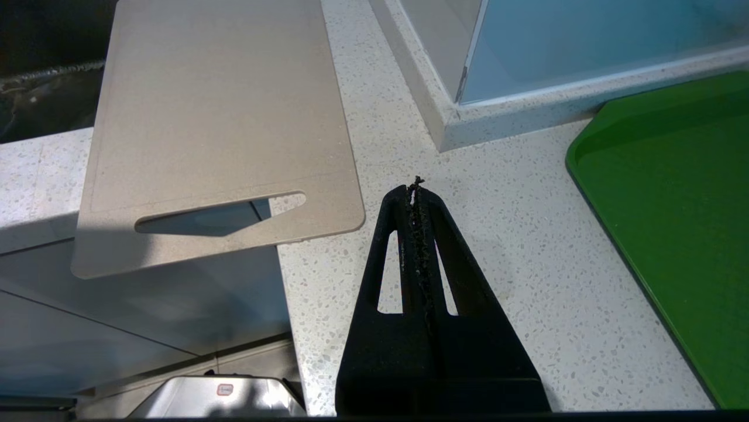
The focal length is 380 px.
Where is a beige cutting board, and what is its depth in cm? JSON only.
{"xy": [216, 106], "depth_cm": 38.9}
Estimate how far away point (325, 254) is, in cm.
31.8
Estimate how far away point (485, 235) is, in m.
0.324
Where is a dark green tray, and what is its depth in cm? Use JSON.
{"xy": [673, 204], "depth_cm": 34.4}
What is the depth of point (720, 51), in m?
0.377
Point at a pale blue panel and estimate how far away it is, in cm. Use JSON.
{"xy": [586, 40], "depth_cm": 31.1}
